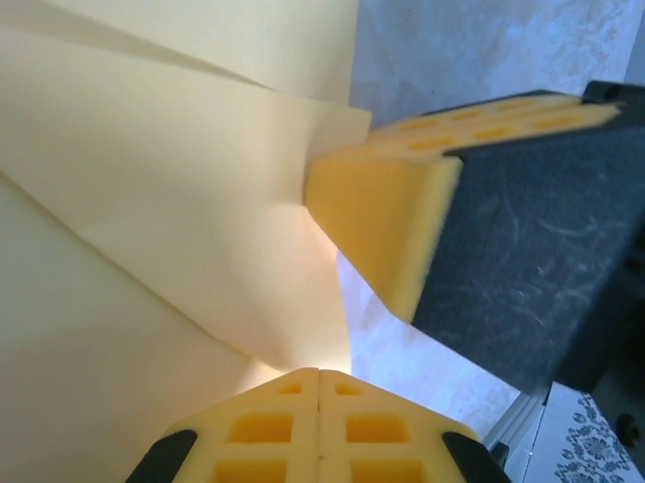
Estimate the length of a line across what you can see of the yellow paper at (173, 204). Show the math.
Physical span ≈ 4.3 cm
Edge pixels: (153, 291), (204, 72)
Span in pixels = sqrt((204 - 153)^2 + (291 - 72)^2) = 225 px
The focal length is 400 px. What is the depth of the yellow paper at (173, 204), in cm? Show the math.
Distance from the camera = focal length * physical span / span in pixels = 400 * 4.3 / 225 = 7.6 cm
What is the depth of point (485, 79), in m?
0.159
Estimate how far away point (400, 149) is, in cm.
7.6
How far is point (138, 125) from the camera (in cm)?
6.8
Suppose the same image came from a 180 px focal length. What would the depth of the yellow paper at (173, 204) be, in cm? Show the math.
Distance from the camera = focal length * physical span / span in pixels = 180 * 4.3 / 225 = 3.4 cm
